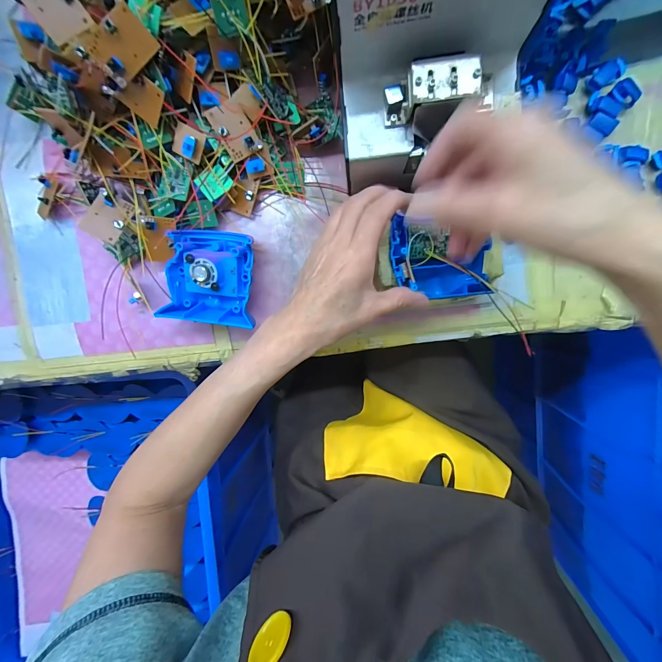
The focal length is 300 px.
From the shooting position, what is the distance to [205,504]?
1.542 feet

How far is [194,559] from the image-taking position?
1.599ft

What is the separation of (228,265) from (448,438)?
30.1cm

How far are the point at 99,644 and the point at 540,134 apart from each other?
1.177 ft

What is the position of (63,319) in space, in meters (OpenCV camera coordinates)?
(-0.289, -0.012, 0.326)

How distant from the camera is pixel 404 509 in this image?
10.12 inches

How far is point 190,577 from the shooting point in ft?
1.602

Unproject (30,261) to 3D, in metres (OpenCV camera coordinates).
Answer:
(-0.322, -0.074, 0.324)

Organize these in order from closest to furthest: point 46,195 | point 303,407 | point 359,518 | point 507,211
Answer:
point 507,211 < point 359,518 < point 46,195 < point 303,407

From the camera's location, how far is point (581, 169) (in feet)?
0.456

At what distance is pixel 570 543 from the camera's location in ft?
1.937

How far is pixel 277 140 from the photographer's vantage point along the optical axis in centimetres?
28.3

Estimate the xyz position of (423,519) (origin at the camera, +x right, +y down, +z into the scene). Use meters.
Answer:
(0.074, 0.152, 0.244)

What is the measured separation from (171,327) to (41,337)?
0.147 metres

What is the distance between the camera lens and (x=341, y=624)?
16.8 cm

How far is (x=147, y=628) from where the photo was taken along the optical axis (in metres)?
0.184

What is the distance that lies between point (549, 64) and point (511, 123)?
199mm

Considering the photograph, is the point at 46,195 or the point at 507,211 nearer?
the point at 507,211

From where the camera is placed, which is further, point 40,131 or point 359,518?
point 40,131

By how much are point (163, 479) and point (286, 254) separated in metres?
0.223

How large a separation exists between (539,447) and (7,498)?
1.058 metres

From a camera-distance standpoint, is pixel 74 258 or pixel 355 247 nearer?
pixel 355 247

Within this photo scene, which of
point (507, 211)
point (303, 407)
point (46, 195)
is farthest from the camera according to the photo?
point (303, 407)
